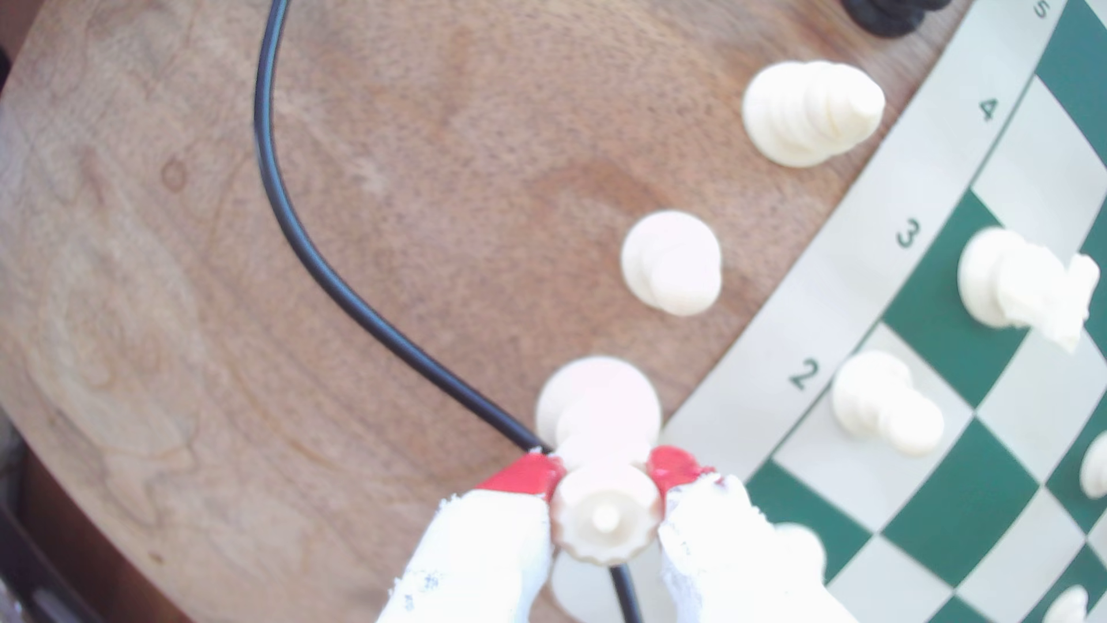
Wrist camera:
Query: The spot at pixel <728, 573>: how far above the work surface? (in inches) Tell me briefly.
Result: Its height is 2.3 in.
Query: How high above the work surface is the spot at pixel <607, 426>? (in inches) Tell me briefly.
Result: It's 0.6 in up.
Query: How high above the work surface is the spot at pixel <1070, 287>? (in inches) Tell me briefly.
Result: It's 1.4 in up.
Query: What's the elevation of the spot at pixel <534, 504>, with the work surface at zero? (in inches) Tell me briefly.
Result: Its height is 1.7 in.
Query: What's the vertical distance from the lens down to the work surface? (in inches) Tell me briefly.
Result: The camera is at 5.4 in.
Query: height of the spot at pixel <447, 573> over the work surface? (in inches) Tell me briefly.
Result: Its height is 2.3 in.
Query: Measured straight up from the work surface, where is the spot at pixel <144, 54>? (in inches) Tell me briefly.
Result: Its height is 0.0 in.
